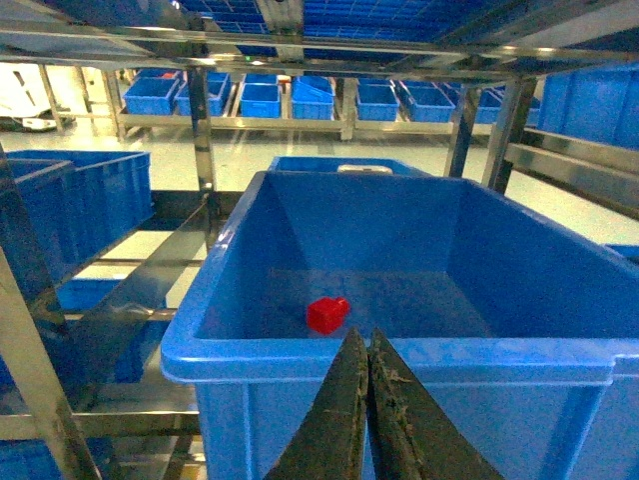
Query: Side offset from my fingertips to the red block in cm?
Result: 1.3 cm left.
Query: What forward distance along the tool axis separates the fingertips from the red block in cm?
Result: 32.2 cm.
